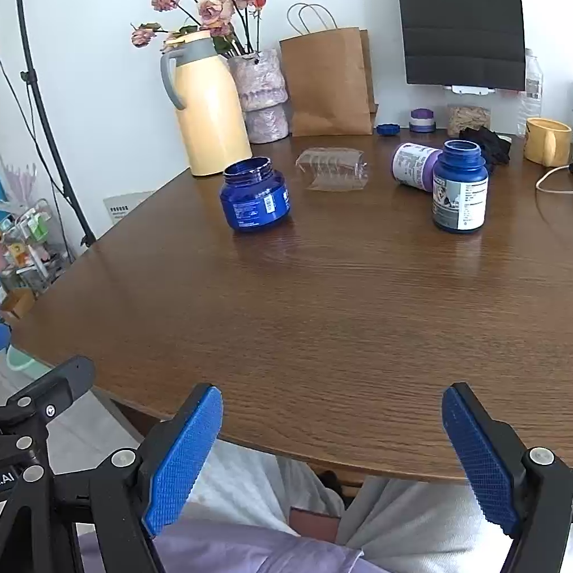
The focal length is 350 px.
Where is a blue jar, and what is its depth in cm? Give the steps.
Location: (254, 193)
Opposite edges: (221, 203), (285, 184)
Apparent span = √((285 - 221)² + (203 - 184)²) = 67 px
Actual span ≈ 8.5 cm
Distance from the camera = focal length · actual span / apparent span = 350 · 8.5 / 67 = 44.4 cm
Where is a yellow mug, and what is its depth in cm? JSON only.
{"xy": [547, 144], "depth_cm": 49.0}
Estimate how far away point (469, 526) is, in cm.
25.1
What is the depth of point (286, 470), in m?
0.376
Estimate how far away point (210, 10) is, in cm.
50.3
